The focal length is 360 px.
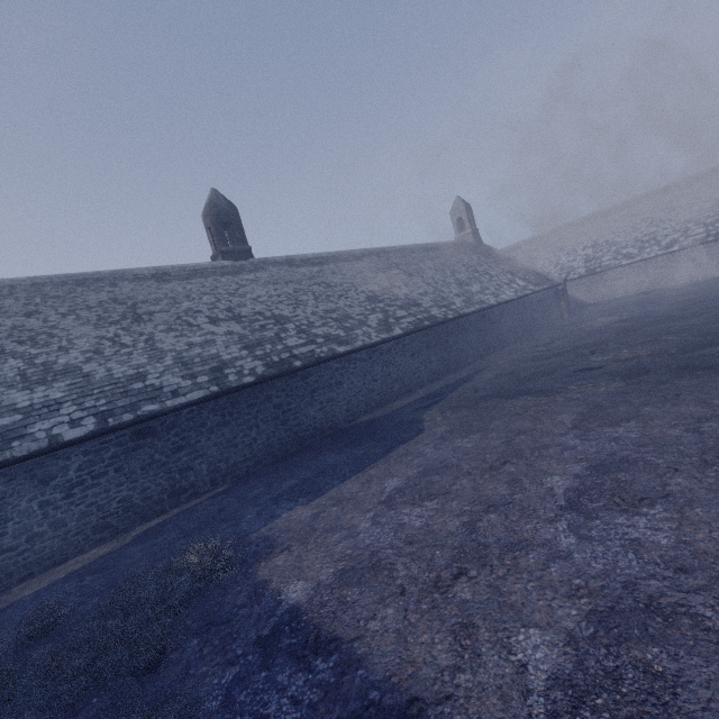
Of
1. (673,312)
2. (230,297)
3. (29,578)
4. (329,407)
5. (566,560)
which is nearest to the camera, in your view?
(566,560)

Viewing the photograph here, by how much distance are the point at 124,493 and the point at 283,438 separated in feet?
16.1

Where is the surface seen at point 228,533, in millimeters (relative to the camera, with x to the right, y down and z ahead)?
(-2903, 3849, 7973)

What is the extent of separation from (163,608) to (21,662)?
1.83 meters

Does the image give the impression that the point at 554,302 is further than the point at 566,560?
Yes

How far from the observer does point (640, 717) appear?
2.77 meters

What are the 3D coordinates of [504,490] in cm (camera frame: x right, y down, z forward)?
(263, 236, 650)

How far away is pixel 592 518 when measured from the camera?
5121mm

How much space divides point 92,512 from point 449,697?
989 centimetres

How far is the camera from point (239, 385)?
1197cm

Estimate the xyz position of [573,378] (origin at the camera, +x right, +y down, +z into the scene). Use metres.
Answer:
(7.26, 0.63, 12.20)

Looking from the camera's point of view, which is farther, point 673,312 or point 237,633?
point 673,312

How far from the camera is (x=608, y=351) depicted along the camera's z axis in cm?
1454

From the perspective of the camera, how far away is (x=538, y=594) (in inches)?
162

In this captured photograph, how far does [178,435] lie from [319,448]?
4468 mm

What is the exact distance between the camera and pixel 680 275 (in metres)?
30.7

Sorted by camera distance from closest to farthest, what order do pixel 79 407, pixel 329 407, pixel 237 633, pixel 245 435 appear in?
pixel 237 633, pixel 79 407, pixel 245 435, pixel 329 407

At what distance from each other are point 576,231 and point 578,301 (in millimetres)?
8847

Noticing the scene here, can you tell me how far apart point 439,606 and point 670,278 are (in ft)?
127

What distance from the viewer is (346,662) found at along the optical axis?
3967mm

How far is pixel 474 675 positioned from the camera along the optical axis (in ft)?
11.3

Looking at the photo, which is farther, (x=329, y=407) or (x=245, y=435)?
(x=329, y=407)

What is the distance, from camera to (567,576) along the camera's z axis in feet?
14.0
